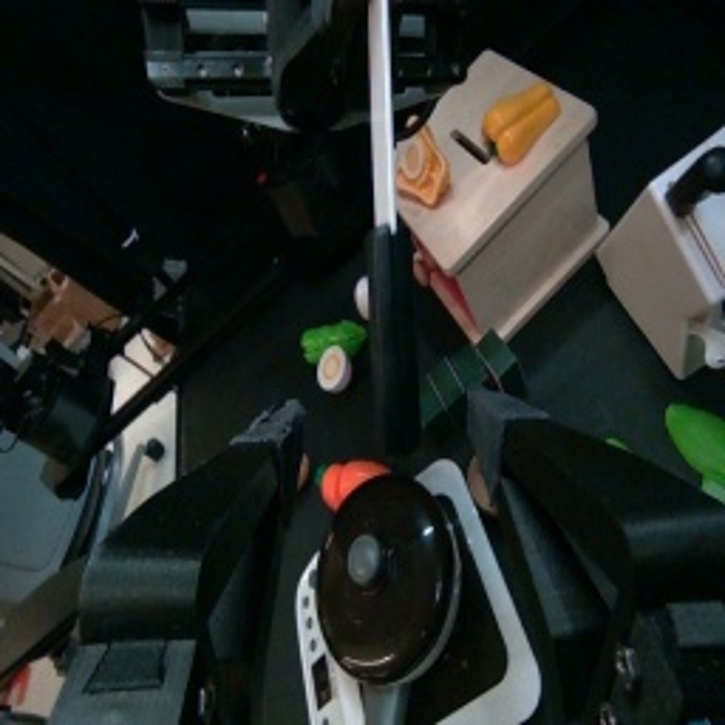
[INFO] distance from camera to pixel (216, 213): 75.8 centimeters
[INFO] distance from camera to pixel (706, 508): 7.4 centimeters
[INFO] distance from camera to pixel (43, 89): 59.2 centimeters
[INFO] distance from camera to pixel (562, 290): 43.2 centimeters
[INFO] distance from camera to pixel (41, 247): 67.4 centimeters
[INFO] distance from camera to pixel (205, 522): 8.1 centimeters
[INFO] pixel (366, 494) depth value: 35.1 centimeters
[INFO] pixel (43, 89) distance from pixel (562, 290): 68.2 centimeters
